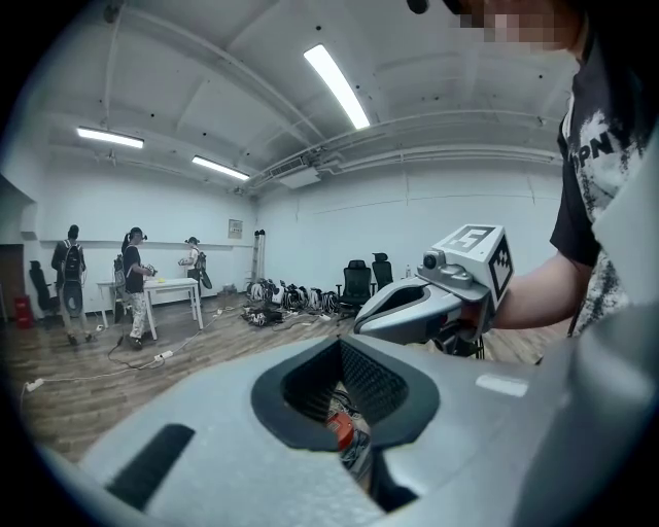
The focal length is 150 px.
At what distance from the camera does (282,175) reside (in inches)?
122.95

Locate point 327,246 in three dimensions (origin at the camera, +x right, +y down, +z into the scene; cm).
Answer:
(-14.6, -33.9, 346.9)

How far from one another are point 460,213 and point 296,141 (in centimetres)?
344.2

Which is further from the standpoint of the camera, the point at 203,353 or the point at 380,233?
the point at 380,233

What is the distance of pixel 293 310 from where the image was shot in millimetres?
3114

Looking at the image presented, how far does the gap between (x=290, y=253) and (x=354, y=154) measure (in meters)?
2.77

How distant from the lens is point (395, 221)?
2785mm

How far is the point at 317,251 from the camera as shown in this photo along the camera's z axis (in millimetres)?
3600

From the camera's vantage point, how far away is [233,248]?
13.703ft

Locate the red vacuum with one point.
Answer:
[344,430]

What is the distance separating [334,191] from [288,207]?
1423 millimetres

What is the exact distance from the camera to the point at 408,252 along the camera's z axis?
8.798ft

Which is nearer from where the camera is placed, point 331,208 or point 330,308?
point 330,308

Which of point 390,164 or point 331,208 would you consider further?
point 331,208

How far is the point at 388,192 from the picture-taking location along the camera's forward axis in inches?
111.62

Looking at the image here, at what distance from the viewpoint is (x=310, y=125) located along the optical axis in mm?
2147

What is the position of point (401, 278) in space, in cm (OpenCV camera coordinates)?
(123.1, 31.3, 274.0)

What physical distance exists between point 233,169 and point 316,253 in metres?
2.59
